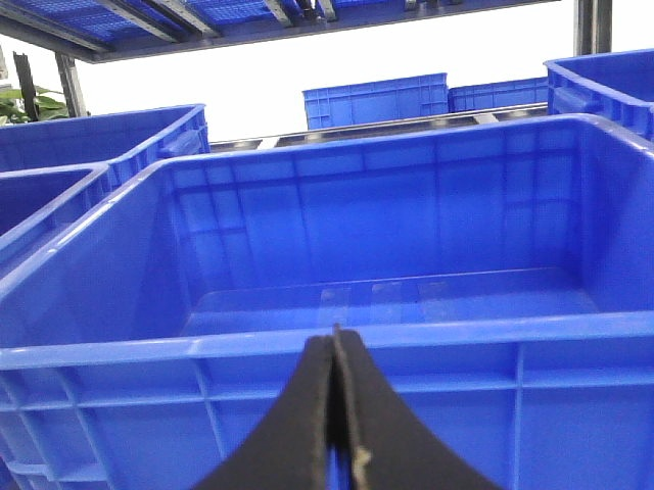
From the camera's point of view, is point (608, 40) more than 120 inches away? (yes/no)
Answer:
no
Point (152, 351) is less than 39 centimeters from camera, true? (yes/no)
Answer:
yes
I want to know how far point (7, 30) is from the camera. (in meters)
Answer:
It's roughly 1.573 meters from the lens.
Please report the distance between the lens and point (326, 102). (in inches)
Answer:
Around 55.9 inches.
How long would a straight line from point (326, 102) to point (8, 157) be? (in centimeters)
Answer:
I get 81.0 centimeters.
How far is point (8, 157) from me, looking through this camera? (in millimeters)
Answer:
866 millimeters from the camera.
